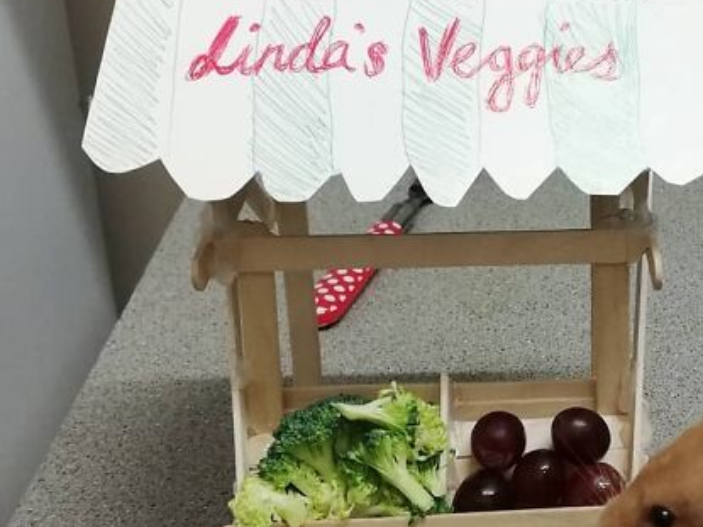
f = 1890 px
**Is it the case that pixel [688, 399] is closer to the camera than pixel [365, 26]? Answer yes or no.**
no

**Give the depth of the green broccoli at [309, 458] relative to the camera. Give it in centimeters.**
48.1 cm

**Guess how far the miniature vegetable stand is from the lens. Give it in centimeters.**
45.7 cm

